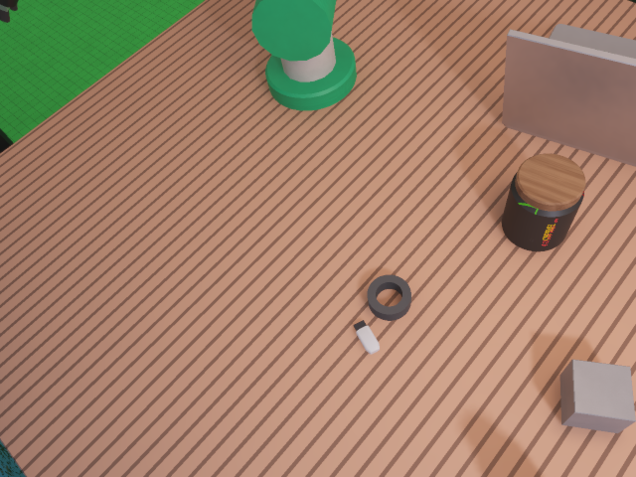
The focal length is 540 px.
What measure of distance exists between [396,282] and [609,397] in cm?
24.9

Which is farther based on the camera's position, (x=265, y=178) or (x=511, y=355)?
(x=265, y=178)

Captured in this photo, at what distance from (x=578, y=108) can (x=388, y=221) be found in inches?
10.47

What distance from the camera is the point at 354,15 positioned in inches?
37.68

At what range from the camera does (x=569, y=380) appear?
1.798 ft

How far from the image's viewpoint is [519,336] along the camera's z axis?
0.620 m

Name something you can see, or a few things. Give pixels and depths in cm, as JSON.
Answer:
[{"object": "plug", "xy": [367, 337], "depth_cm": 63.5}, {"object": "jar", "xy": [543, 202], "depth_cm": 58.9}, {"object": "cube", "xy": [596, 397], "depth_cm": 52.4}]

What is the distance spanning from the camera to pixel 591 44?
2.703 ft

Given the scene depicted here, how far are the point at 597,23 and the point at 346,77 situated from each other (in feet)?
1.354

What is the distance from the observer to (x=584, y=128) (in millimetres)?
685

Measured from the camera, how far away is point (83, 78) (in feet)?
7.738

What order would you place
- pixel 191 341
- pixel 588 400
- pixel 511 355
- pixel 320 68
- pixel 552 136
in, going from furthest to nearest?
pixel 320 68 > pixel 552 136 > pixel 191 341 > pixel 511 355 > pixel 588 400

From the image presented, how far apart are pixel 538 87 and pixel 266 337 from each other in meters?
0.443

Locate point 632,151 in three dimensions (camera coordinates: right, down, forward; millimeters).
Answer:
(395, -109, 683)

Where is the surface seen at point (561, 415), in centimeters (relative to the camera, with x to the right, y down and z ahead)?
(25.4, 18.5, 56.7)

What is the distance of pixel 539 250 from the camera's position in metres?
0.662

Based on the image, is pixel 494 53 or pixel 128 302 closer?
pixel 128 302

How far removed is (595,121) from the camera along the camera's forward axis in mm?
659
